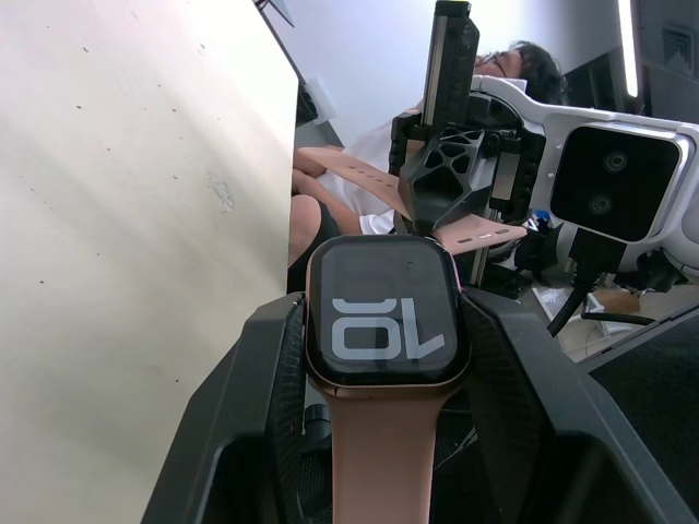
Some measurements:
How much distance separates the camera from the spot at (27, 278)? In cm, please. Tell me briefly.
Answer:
12.1 centimetres.
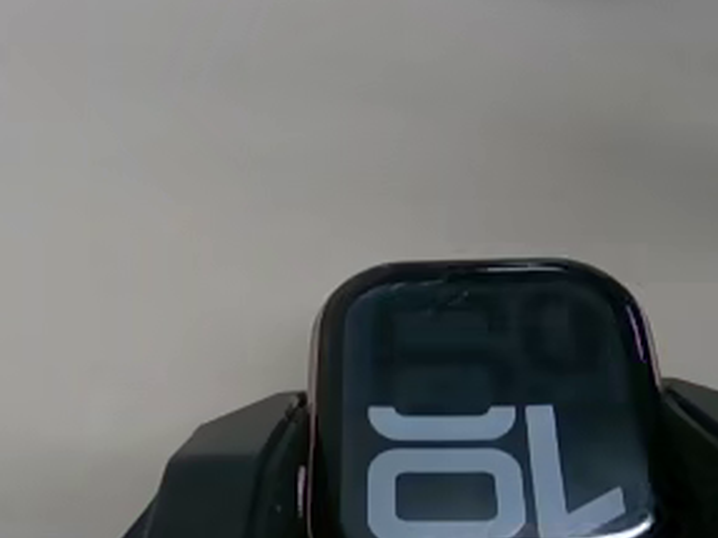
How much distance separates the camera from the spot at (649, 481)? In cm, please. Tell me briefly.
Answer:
8.6 centimetres.
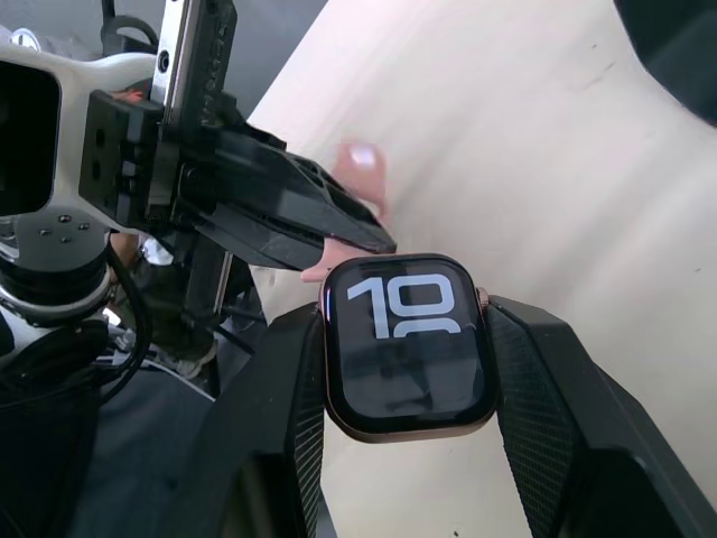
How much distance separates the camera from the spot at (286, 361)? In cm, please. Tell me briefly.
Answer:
7.4 centimetres.
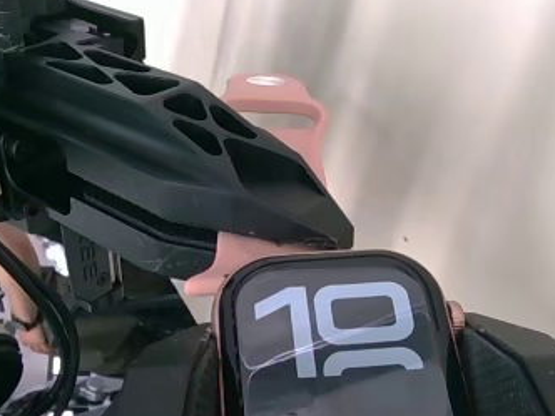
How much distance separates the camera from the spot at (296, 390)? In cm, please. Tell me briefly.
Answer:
8.8 centimetres.
